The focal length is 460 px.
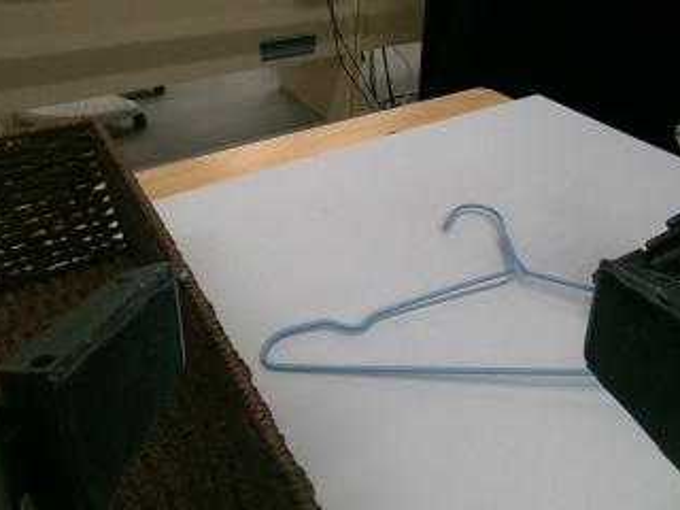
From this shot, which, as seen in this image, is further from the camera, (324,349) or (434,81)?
(434,81)

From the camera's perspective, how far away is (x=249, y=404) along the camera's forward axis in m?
0.154

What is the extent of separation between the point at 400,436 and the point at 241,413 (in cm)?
13.5

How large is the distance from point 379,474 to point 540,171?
0.404 meters

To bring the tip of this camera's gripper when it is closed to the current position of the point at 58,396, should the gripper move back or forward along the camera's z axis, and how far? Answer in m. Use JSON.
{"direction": "back", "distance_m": 0.055}

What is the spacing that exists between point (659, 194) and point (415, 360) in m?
0.374

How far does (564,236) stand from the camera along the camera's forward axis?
432 millimetres

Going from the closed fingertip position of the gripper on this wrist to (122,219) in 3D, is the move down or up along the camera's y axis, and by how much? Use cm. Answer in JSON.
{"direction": "up", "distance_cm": 3.2}

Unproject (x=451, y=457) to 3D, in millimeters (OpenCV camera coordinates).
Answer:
(64, 116, 264)

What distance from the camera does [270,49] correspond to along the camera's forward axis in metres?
1.470

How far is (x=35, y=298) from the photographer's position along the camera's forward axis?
0.332 m

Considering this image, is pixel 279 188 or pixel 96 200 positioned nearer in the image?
pixel 96 200

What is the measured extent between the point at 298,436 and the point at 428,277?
0.171 metres

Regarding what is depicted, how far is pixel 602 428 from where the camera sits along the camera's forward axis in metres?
0.284

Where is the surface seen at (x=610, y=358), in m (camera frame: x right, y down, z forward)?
(0.052, 0.020, 0.088)

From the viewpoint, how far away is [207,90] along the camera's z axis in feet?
6.753

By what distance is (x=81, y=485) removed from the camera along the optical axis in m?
0.061

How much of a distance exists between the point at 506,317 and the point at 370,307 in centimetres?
10.3

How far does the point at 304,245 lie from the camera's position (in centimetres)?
40.1

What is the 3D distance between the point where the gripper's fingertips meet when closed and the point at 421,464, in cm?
18.9

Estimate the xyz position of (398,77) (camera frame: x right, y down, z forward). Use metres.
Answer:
(0.264, -0.803, 2.078)

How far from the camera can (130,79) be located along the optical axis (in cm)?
129.5

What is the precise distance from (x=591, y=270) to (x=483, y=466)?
0.219m

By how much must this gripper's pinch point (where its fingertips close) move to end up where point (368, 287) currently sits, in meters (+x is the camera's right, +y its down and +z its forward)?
(0.013, 0.020, 0.253)

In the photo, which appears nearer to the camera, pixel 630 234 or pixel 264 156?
pixel 630 234

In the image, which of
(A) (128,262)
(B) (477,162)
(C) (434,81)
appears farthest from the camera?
(C) (434,81)

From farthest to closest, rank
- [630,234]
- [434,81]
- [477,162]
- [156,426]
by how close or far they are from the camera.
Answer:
[434,81]
[477,162]
[630,234]
[156,426]
